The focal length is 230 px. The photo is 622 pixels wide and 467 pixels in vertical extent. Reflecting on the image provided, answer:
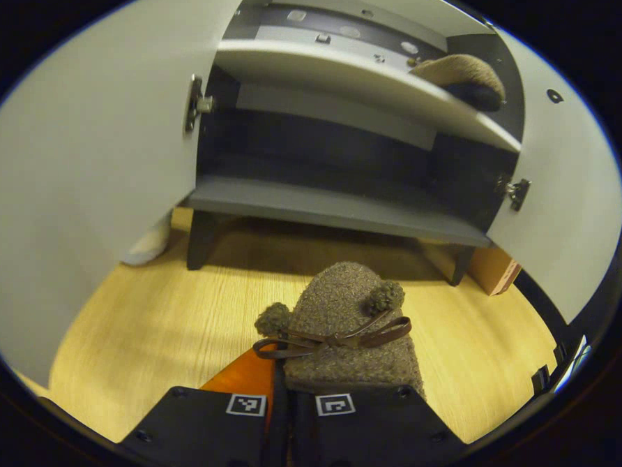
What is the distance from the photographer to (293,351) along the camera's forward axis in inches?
3.75

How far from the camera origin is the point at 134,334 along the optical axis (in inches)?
6.56

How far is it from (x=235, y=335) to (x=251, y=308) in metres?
0.047

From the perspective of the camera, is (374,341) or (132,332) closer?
(374,341)

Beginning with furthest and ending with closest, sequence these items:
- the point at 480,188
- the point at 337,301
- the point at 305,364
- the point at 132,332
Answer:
the point at 480,188 > the point at 132,332 > the point at 337,301 > the point at 305,364

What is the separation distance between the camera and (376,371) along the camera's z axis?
8.3 cm

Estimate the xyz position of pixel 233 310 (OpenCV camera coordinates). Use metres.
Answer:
(-0.092, 0.106, 0.244)

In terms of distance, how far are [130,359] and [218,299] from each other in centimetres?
14.4

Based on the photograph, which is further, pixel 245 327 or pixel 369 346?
pixel 245 327

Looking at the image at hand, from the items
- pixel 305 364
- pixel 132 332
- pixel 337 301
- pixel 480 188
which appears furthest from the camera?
pixel 480 188

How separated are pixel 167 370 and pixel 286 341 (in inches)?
6.48

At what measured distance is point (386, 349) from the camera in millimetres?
95

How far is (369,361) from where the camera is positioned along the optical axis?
88 millimetres

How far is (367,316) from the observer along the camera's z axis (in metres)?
0.116

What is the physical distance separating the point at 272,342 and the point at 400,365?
6.9 cm

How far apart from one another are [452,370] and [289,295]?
0.266 m

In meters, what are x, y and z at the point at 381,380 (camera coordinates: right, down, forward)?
(0.034, 0.075, 0.078)

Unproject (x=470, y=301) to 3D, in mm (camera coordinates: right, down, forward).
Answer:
(316, 149, 337)

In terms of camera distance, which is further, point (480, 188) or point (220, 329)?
point (480, 188)

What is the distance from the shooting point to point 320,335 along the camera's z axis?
104 mm

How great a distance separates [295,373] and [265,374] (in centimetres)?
1.5

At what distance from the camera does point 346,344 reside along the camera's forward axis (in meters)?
0.097

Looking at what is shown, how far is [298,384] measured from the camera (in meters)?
0.076
